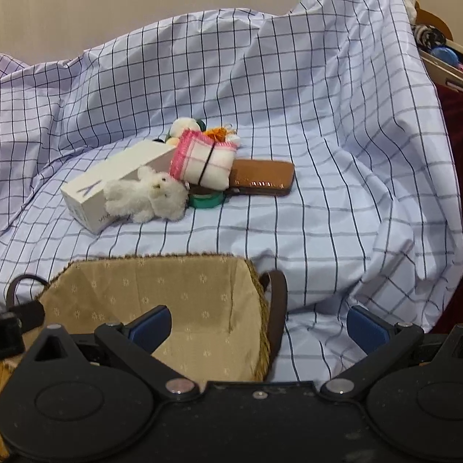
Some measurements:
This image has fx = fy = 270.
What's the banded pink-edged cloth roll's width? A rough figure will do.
Around 7 cm.
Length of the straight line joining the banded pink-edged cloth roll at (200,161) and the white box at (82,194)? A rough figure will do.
Around 17 cm.
